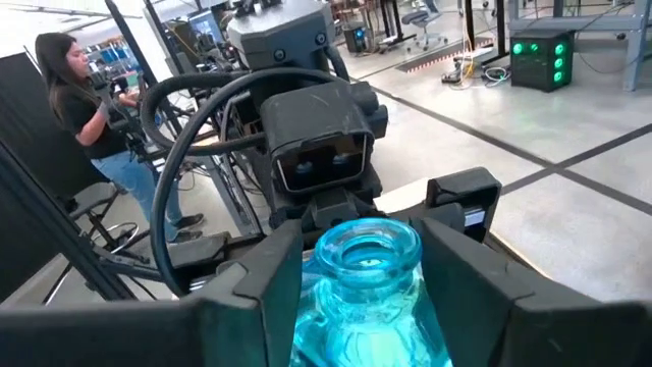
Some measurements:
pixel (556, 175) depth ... 201.5 centimeters.
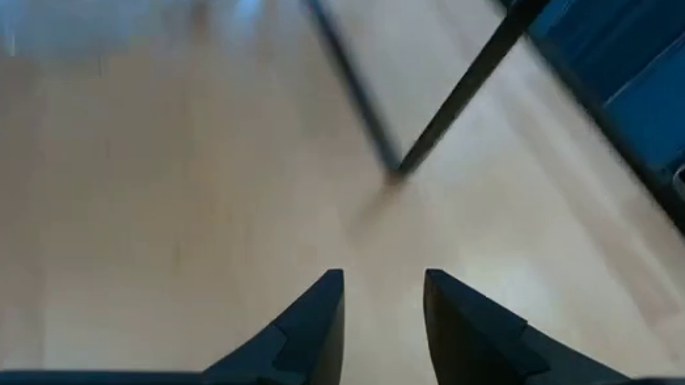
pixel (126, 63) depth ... 16.4 centimeters.
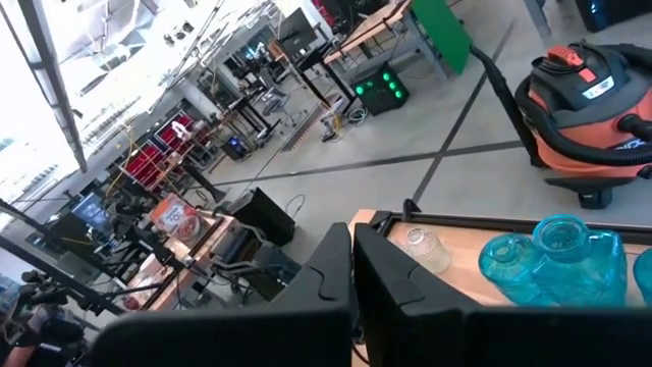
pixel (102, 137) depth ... 462.0 centimeters.
